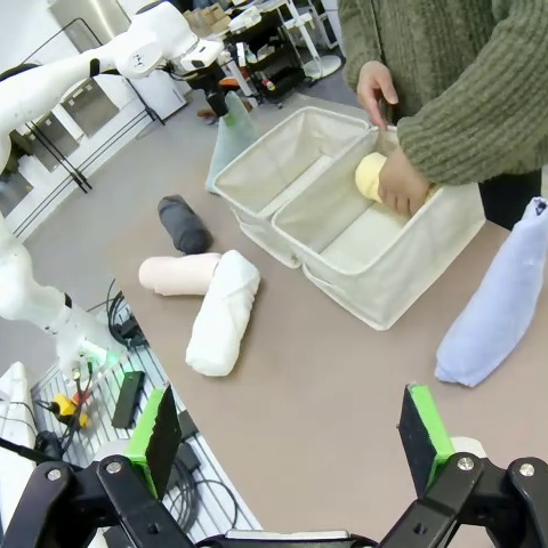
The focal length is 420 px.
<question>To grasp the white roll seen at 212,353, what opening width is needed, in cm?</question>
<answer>8.4 centimeters</answer>
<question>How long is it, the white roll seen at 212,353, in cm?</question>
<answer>22.3 centimeters</answer>
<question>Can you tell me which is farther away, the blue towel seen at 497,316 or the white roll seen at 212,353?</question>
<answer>the white roll</answer>
